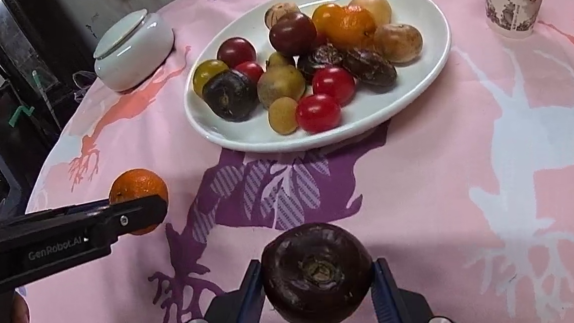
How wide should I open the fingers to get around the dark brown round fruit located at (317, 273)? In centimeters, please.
approx. 4.1 centimetres

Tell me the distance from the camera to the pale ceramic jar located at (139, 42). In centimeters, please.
approx. 34.3 centimetres

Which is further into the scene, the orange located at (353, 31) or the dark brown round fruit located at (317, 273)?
the orange

